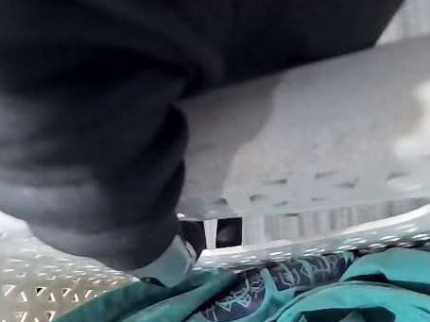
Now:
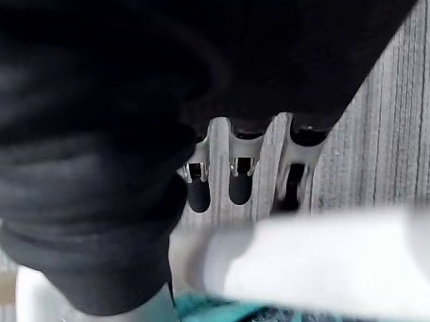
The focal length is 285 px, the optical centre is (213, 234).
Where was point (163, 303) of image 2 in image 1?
on the gripper
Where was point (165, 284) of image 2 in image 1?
on the gripper
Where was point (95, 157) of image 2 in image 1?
on the gripper
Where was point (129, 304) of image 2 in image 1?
on the gripper
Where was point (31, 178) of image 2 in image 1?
on the gripper
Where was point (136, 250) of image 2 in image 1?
on the gripper
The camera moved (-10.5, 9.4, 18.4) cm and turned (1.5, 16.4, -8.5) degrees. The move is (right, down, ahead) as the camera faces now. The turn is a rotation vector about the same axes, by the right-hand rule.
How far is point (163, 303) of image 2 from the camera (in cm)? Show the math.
In image 1: it moves with the camera, so can't triangulate
Depth by eye ~ 8.1 cm
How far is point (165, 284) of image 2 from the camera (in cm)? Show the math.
In image 1: it moves with the camera, so can't triangulate
Depth by eye ~ 7.8 cm
